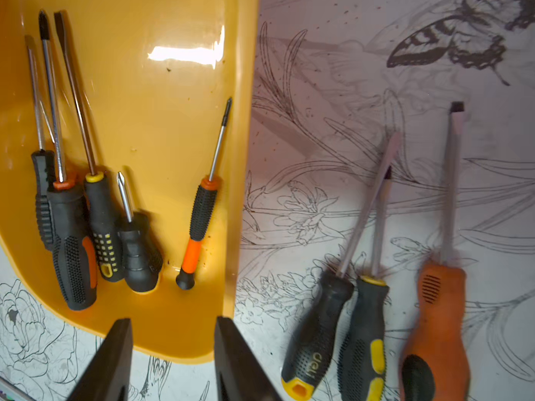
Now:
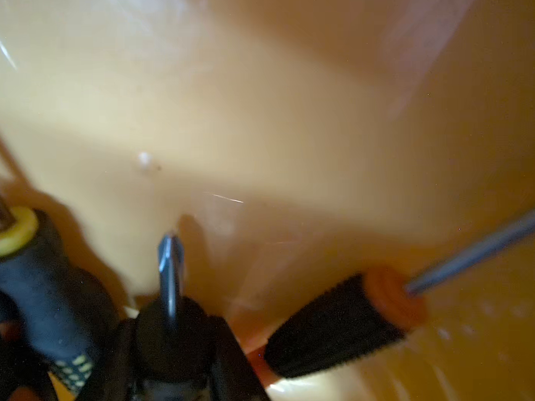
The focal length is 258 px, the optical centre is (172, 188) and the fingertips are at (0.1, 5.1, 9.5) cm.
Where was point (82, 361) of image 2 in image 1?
[108, 236]
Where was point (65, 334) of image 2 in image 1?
[105, 220]
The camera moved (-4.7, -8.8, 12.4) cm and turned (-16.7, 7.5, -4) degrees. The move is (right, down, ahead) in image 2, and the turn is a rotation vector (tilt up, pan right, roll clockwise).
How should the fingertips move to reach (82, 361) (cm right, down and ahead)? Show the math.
Match in image 1: (108, 236)
Lens distortion: small
With the camera's turn undone = (108, 236) rotated by (16.7, -7.5, 4) degrees = (71, 155)
Parallax in y = 155 - 361 = -206 px
Pixels from centre = 155 - 188 = -33 px
Depth = (focal length * move down - pixels from centre * move ahead) / parallax = (258 * (-8.8) - (-33) * 12.4) / (-206) = (-2270.4 - (-409.2)) / (-206) = -1861.2 / (-206) = 9.0 cm
Right of the camera ~ -3.2 cm
Down from the camera ~ 5.7 cm
From the fingertips = (right, down, depth) - fingertips = (-3.2, 5.7, 9.0) - (0.1, 5.1, 9.5) = (-3.3, 0.6, -0.5) cm
Between the fingers? maybe
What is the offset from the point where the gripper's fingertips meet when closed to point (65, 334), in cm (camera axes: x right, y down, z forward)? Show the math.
Match in image 1: (105, 220)
Lens distortion: small
With the camera's turn undone = (105, 220) rotated by (16.7, -7.5, 4) degrees = (67, 138)
Parallax in y = 138 - 334 = -196 px
Pixels from centre = 138 - 188 = -50 px
Depth = (focal length * move down - pixels from centre * move ahead) / parallax = (258 * (-8.8) - (-50) * 12.4) / (-196) = (-2270.4 - (-620)) / (-196) = -1650.4 / (-196) = 8.4 cm
Right of the camera ~ -3.5 cm
Down from the camera ~ 4.4 cm
From the fingertips = (right, down, depth) - fingertips = (-3.5, 4.4, 8.4) - (0.1, 5.1, 9.5) = (-3.6, -0.7, -1.1) cm
Between the fingers? maybe
